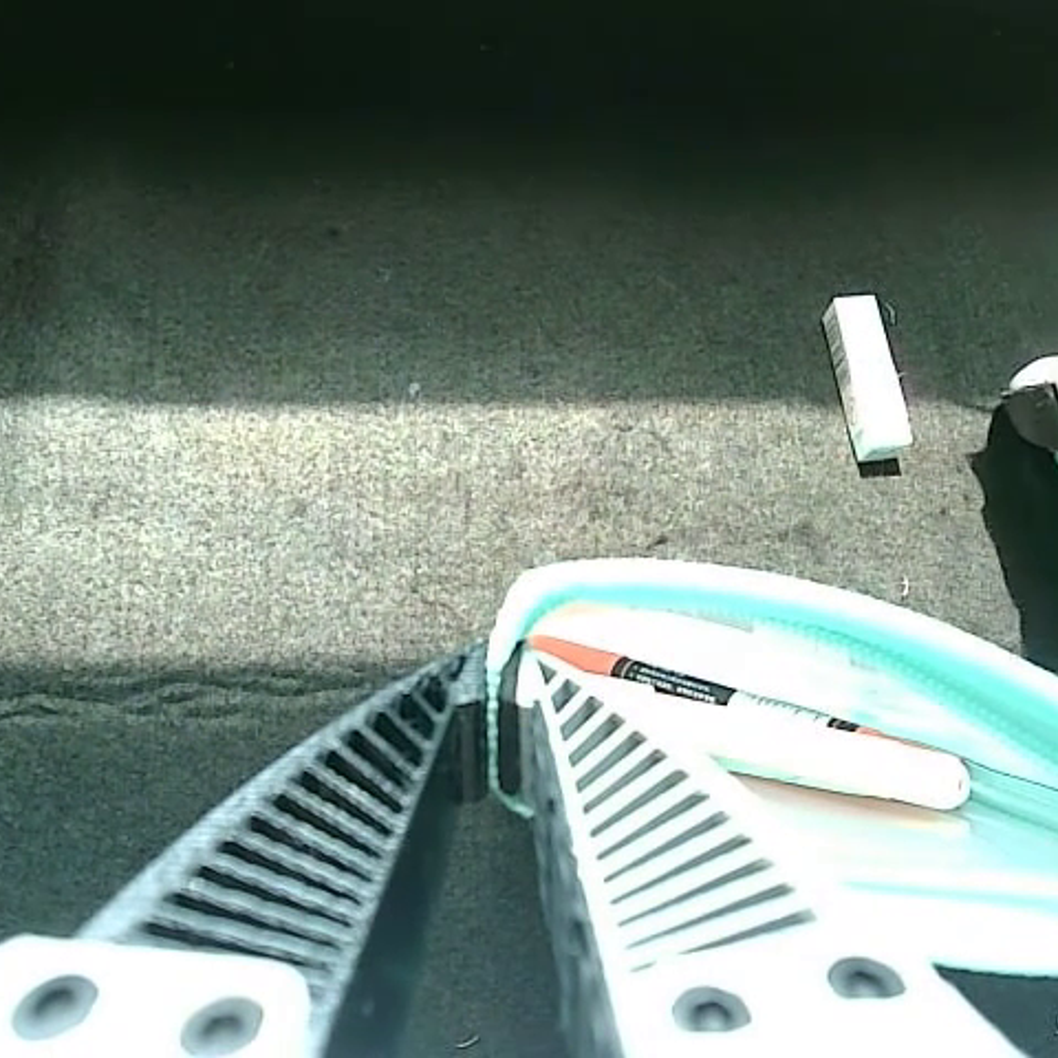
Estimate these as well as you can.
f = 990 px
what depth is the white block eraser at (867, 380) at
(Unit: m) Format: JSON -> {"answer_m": 0.344}
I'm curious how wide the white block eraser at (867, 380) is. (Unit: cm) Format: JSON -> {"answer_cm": 2.0}
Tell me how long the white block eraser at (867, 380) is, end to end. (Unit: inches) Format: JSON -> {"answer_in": 2.4}
